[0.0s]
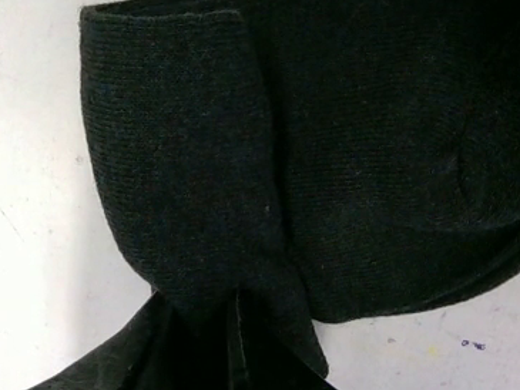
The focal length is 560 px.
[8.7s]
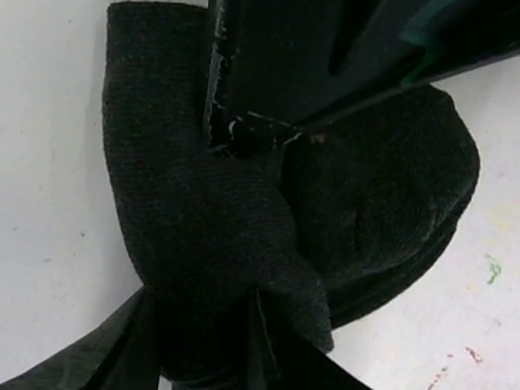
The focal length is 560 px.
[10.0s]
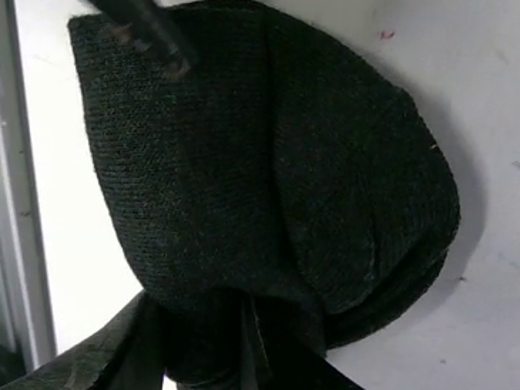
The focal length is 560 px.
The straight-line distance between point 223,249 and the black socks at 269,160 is 21 mm.
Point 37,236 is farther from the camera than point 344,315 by 100 mm.
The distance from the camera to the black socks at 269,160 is 119 mm.
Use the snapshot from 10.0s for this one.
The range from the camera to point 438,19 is 110 mm.
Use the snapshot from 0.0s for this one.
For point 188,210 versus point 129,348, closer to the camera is point 129,348.
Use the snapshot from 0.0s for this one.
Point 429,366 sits 162 mm from the camera.
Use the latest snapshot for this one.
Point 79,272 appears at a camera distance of 220 mm.
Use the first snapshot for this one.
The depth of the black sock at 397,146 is 130 mm.
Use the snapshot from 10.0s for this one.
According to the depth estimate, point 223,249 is 117 mm from the camera.
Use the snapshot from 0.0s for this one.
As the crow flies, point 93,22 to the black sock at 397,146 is 72 mm.
